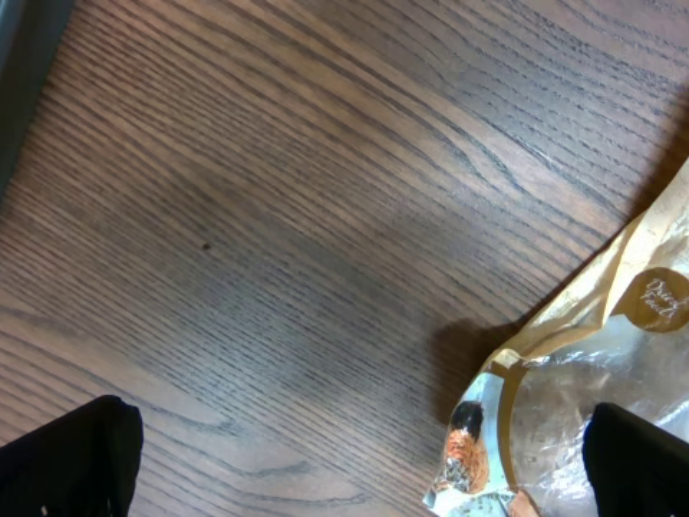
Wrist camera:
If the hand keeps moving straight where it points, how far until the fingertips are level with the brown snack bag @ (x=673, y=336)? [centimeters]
6
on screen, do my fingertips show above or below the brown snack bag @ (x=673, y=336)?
below
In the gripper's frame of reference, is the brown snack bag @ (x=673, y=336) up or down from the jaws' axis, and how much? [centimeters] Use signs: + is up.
-2
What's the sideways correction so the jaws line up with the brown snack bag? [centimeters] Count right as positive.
11
